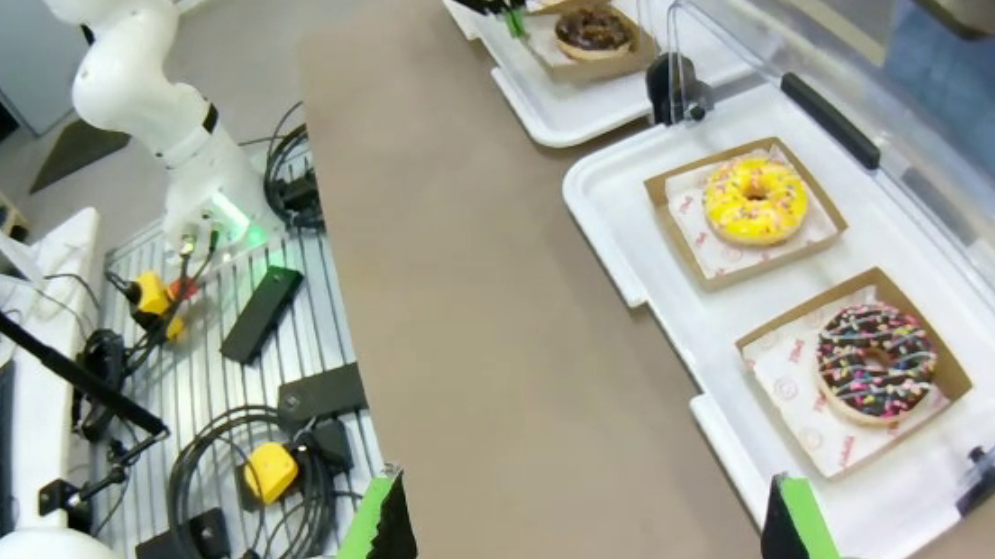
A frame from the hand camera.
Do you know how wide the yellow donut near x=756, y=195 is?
roughly 0.090 m

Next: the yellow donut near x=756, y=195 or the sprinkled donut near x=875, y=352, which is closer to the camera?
The sprinkled donut is closer.

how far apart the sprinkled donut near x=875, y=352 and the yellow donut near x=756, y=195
My estimate is 0.188 m.

